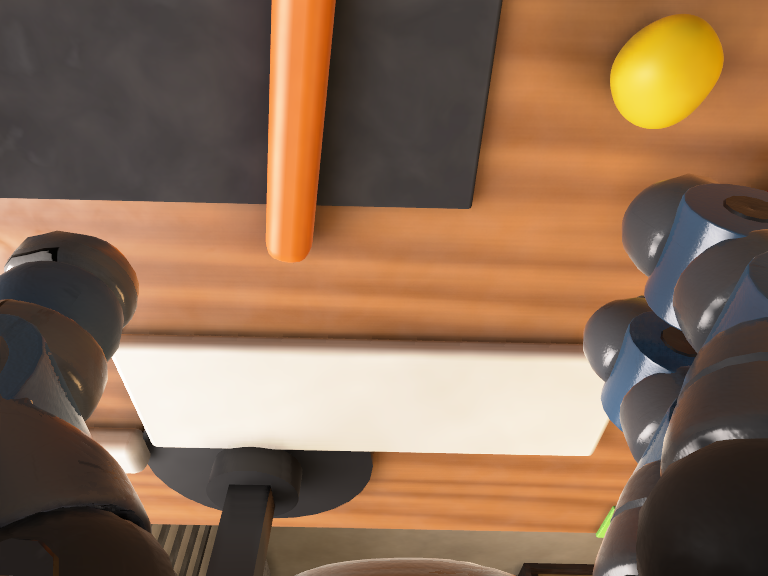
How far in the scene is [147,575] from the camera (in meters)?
0.055

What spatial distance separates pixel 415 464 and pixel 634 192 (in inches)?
15.46

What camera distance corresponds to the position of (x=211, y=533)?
2011 millimetres

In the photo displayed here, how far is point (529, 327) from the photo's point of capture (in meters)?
0.468

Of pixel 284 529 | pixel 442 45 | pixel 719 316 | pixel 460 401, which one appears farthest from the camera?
pixel 284 529

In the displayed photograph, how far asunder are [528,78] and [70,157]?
12.24 inches

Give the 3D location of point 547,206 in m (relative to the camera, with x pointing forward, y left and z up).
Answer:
(0.387, -0.122, 0.061)

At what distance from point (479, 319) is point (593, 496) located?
0.356 m

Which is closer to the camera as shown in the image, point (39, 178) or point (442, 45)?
point (442, 45)

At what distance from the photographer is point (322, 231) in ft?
1.324

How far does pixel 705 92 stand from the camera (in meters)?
0.286

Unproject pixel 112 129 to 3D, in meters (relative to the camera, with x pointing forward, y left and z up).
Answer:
(0.344, 0.180, 0.105)

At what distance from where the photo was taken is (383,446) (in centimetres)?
55.3

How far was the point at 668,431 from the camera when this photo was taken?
64 mm

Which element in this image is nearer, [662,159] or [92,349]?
[92,349]

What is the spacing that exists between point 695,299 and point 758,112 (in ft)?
1.128

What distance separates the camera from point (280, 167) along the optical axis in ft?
1.092

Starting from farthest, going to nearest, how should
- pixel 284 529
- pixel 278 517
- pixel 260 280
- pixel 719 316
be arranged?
pixel 284 529
pixel 278 517
pixel 260 280
pixel 719 316

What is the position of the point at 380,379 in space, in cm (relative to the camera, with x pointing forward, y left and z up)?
(48.2, 0.3, -8.5)

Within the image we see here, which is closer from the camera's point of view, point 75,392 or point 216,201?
point 75,392

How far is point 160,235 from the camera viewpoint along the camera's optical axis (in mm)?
408

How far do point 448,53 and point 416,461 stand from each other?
1.497 ft

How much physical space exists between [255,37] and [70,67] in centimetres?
11.8
